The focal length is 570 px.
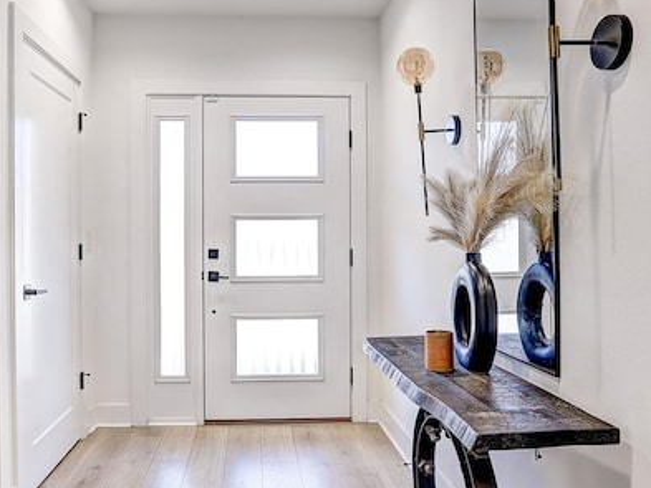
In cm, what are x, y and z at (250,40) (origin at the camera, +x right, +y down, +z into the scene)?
(-48, -129, 352)

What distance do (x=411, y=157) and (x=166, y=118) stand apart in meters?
1.58

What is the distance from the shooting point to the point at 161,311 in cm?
350

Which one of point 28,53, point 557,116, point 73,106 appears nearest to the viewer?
point 557,116

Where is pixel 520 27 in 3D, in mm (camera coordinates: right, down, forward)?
(590, -662, 1762)

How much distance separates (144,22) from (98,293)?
1.72 metres

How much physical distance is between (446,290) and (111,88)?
2414 millimetres

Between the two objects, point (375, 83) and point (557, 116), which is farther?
point (375, 83)

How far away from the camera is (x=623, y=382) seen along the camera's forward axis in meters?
1.33

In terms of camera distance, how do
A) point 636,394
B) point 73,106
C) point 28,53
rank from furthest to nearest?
1. point 73,106
2. point 28,53
3. point 636,394

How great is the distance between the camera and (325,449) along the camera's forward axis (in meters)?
3.17

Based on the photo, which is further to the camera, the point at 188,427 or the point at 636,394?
the point at 188,427

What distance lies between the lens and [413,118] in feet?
9.52

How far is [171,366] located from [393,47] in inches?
93.1

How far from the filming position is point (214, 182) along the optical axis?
11.4 feet

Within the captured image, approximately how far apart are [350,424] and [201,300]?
1.22 meters

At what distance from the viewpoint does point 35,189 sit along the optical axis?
2595 mm

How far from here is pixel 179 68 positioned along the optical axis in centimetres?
347

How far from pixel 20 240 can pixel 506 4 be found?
2138 mm

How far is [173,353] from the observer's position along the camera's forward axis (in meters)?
3.52

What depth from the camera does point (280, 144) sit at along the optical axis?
11.7 feet

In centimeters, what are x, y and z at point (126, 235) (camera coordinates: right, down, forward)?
(-125, -5, 345)

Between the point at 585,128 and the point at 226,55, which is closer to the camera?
the point at 585,128
